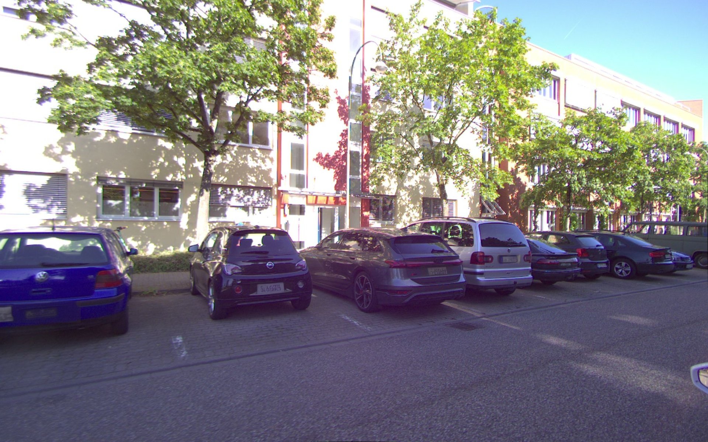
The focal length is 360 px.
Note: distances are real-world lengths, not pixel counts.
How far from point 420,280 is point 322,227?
1430 cm

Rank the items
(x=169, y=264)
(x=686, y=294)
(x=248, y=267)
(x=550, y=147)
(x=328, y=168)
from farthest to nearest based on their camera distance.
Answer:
(x=550, y=147) → (x=328, y=168) → (x=169, y=264) → (x=686, y=294) → (x=248, y=267)

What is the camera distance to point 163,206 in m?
15.2

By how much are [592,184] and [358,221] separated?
13.0 meters

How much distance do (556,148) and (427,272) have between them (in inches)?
681

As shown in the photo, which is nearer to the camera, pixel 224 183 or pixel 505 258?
pixel 505 258

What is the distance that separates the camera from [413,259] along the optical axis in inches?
239

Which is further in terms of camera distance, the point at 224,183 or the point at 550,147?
the point at 550,147

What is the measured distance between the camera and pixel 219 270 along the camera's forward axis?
18.6ft

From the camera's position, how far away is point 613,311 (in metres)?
6.80

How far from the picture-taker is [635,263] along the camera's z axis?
1142cm

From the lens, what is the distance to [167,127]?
34.4ft

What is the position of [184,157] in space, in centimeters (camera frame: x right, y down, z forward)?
(-731, -269, 1537)

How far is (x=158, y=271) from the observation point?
10.3m

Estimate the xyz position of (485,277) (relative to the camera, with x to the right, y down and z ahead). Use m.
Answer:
(2.60, 1.05, 7.34)

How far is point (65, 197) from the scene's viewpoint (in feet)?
43.8

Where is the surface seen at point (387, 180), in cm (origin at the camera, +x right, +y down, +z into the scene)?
(175, -239, 2079)

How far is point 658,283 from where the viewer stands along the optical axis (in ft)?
34.4

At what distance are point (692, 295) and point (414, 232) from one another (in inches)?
282

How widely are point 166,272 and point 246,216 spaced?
677 centimetres

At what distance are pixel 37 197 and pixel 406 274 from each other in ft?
46.9

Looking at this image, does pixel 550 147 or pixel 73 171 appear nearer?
pixel 73 171

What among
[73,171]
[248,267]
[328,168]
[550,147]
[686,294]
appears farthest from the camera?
[550,147]
